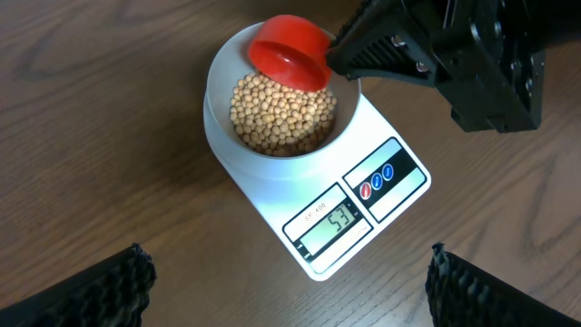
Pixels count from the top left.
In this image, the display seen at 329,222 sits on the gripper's right.
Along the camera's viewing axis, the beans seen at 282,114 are 9.9 inches out.
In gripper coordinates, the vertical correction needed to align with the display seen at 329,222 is 3.7 inches down.
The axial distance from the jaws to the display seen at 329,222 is 5.8 inches.
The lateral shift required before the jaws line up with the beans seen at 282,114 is 0.3 inches to the left.
